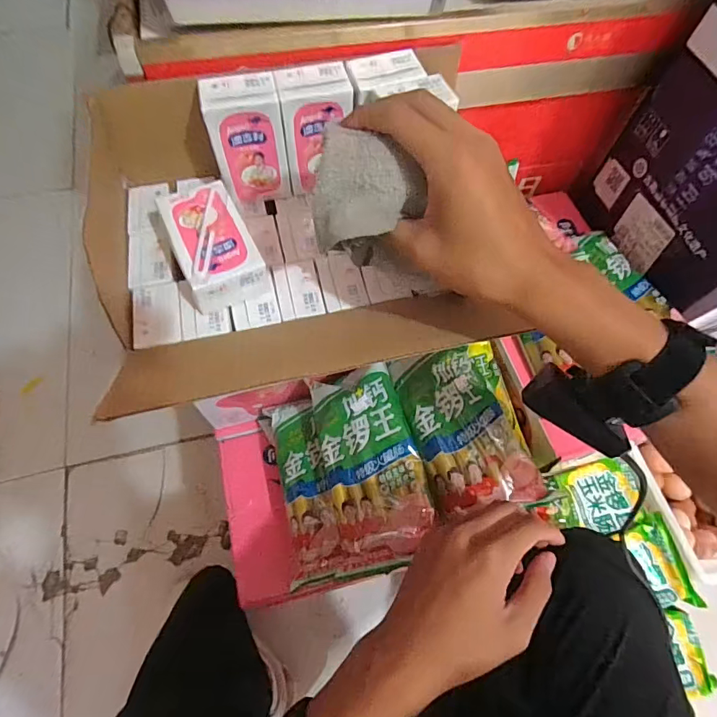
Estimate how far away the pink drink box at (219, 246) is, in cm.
39.8
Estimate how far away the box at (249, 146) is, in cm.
41.3
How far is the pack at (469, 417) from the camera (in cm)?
43.7
